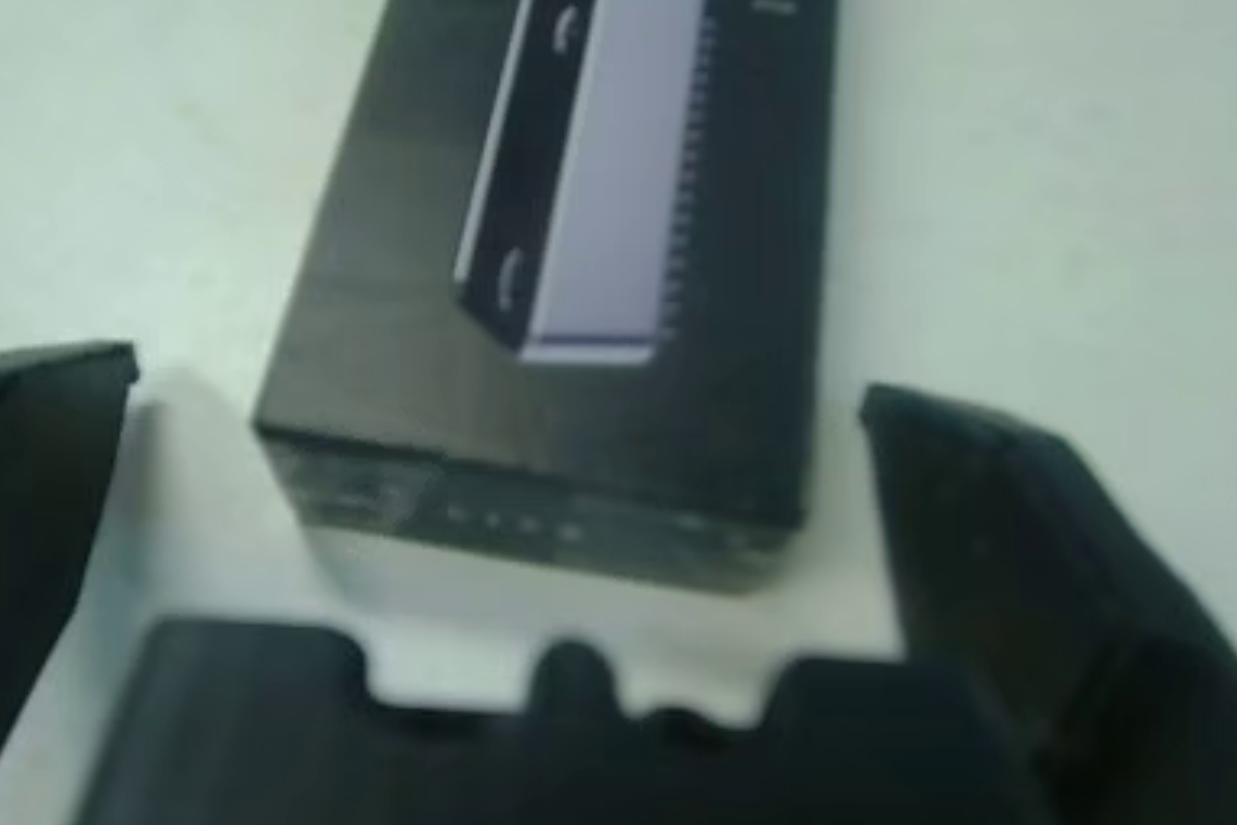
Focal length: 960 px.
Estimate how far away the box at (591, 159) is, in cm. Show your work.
Physical span ≈ 5.3 cm
Edges: (351, 120), (822, 197)
Span in pixels = √((822 - 351)² + (197 - 120)²) = 477 px
Depth = focal length × physical span / span in pixels = 960 × 5.3 / 477 = 10.7 cm
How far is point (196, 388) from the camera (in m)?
0.121
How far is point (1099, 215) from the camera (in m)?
0.133
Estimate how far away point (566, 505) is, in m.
0.096
